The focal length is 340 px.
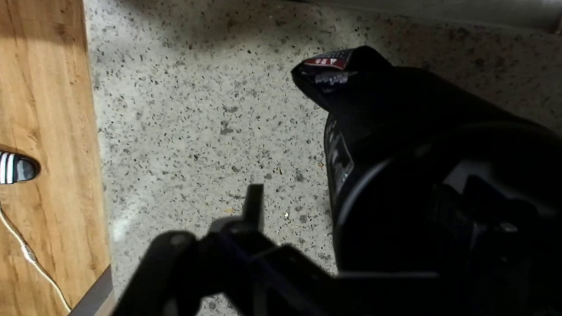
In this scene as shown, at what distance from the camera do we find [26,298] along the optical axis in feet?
5.908

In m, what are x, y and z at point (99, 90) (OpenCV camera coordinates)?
(-0.163, -0.060, 0.305)

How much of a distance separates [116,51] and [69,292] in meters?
1.935

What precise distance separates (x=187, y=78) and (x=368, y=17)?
0.158 metres

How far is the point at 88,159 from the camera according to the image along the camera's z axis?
4.666 feet

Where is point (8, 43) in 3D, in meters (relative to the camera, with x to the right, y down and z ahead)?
(-1.012, -0.425, 1.269)

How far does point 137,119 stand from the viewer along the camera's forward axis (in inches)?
12.30

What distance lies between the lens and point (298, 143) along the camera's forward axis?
309mm

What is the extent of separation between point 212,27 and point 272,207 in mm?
174

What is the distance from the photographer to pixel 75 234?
5.254 feet

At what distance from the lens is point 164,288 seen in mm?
88

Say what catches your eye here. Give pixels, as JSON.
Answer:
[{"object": "cup", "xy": [409, 104]}]

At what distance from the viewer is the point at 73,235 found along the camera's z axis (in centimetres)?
160.6

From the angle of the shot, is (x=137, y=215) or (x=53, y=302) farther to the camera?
(x=53, y=302)

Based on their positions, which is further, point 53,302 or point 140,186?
point 53,302

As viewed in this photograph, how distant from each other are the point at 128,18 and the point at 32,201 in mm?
1656

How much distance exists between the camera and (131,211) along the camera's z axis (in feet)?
1.154

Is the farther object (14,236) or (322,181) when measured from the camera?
(14,236)
